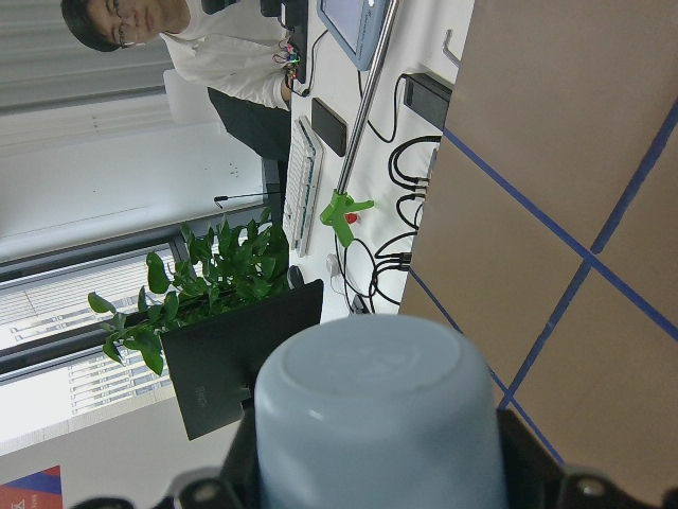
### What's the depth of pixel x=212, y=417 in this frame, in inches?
Approximately 44.9 inches.

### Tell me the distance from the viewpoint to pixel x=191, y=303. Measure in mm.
Roughly 2976 millimeters.

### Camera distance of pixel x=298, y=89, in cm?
Close to 117.9 centimeters.

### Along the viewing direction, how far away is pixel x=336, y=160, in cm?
Roughly 110.0 centimeters.

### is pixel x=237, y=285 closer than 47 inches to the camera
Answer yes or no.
no

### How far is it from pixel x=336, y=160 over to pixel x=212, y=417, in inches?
Approximately 25.8 inches.

